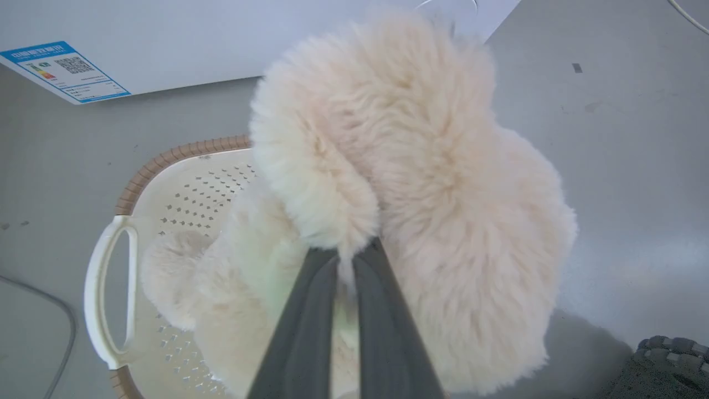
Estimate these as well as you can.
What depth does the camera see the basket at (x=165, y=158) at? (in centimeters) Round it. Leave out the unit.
24
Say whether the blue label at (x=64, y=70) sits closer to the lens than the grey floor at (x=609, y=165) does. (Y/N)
Y.
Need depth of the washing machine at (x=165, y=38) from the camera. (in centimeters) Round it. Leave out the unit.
30
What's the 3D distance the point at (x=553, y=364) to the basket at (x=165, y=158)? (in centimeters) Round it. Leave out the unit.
56
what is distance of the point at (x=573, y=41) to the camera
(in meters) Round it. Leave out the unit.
0.50
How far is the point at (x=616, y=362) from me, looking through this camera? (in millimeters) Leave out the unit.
388
